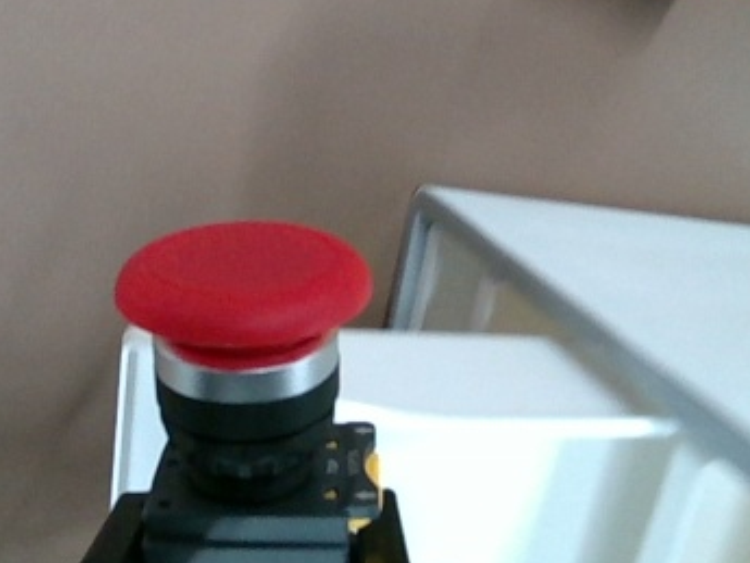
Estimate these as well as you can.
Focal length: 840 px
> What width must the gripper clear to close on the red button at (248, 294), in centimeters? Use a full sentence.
The estimated width of the red button at (248, 294) is 3.9 centimeters.
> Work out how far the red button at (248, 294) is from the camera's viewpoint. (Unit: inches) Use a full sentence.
The estimated depth of the red button at (248, 294) from the camera is 4.9 inches.
